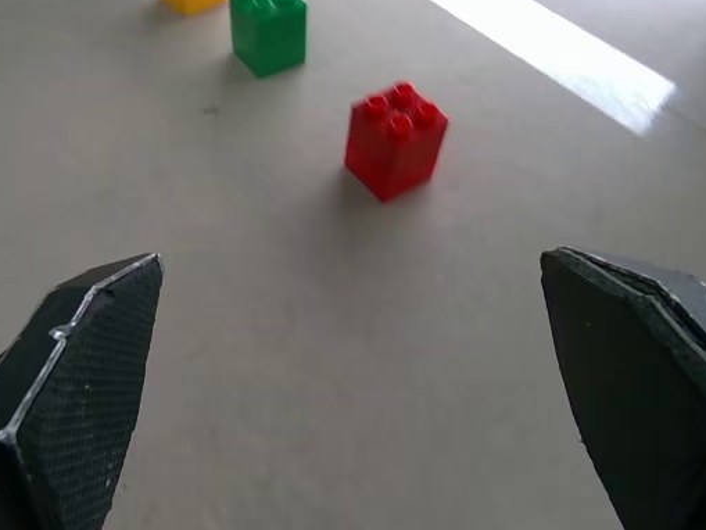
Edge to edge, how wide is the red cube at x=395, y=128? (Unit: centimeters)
4.7 cm.
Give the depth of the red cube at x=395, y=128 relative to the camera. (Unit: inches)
8.6 in.
